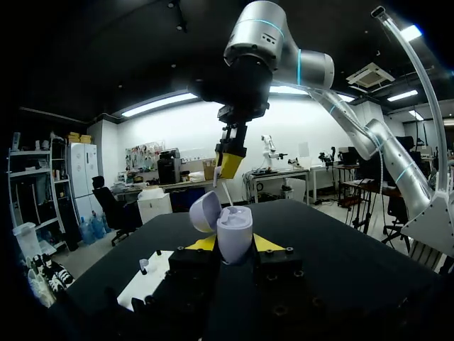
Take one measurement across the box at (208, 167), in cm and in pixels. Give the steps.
Physical span ≈ 34.5 cm
Edge pixels: (208, 159), (208, 180)
Span in the image = 180 - 159 = 21 px
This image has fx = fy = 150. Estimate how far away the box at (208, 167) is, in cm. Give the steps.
Depth = focal length × physical span / span in the image = 150 × 34.5 / 21 = 246.4 cm
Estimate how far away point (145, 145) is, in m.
2.958
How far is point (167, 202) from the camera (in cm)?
217.8
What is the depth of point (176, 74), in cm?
242.0
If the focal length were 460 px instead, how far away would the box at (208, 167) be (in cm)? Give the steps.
Depth = focal length × physical span / span in the image = 460 × 34.5 / 21 = 755.7 cm
